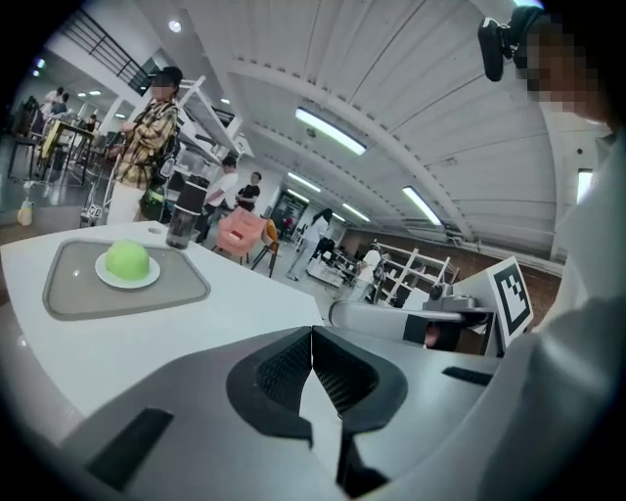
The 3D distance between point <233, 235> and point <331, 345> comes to 2.3 m.
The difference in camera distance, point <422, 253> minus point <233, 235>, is 1.6 m.
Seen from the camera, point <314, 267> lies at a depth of 3.9 m.
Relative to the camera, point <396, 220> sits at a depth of 4.3 m.
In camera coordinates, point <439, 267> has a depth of 2.9 m.
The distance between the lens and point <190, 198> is 0.4 m.
